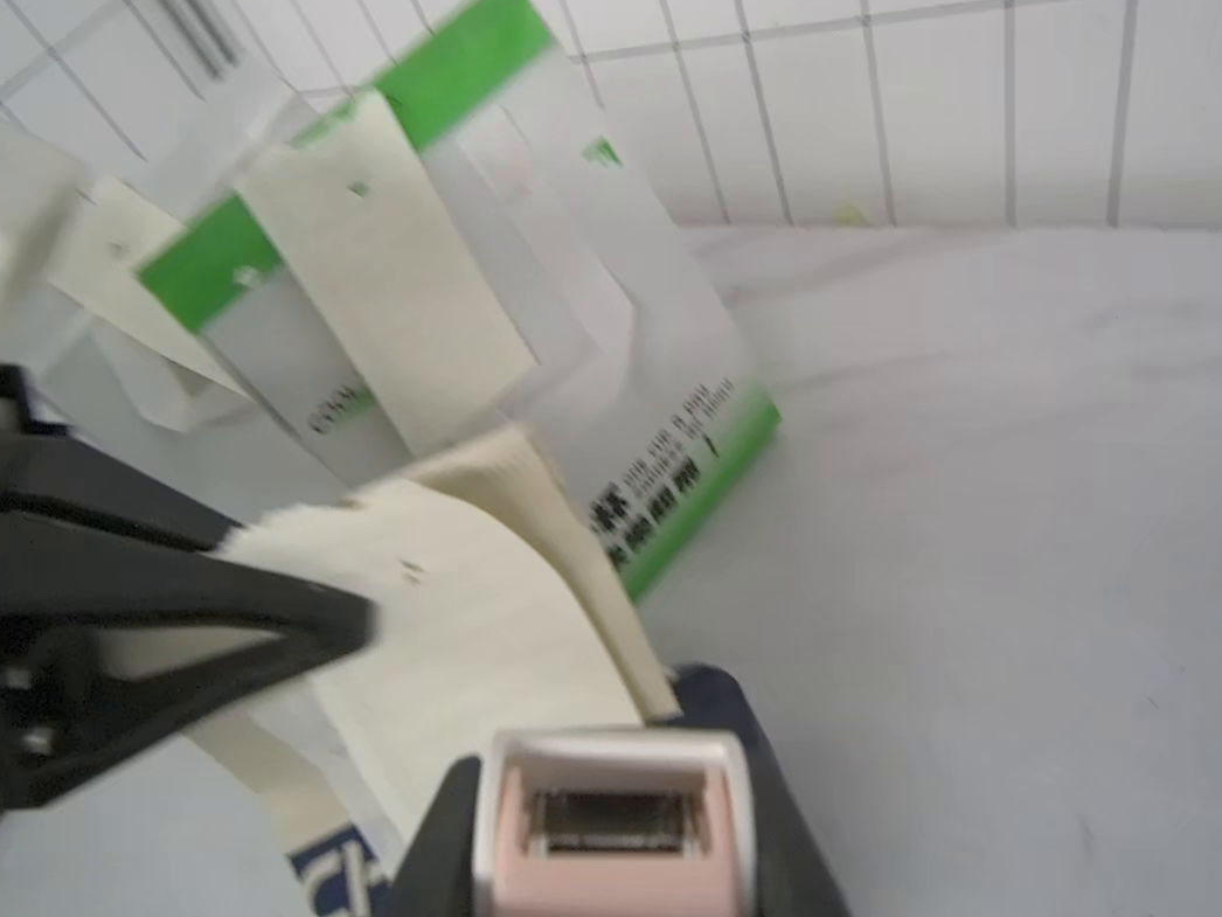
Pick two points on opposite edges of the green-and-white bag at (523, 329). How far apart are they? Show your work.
True size ≈ 26.8 cm
Edge pixels: (316, 122), (706, 512)
Apparent size = √((706 - 316)² + (512 - 122)²) = 552 px
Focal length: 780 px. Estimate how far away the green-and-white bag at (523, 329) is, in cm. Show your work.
Depth = focal length · true size / apparent size = 780 · 26.8 / 552 = 37.9 cm
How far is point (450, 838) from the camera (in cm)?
7.5
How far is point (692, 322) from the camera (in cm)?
41.0
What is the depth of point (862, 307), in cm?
50.1
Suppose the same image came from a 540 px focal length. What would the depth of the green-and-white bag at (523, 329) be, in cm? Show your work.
Depth = focal length · true size / apparent size = 540 · 26.8 / 552 = 26.2 cm
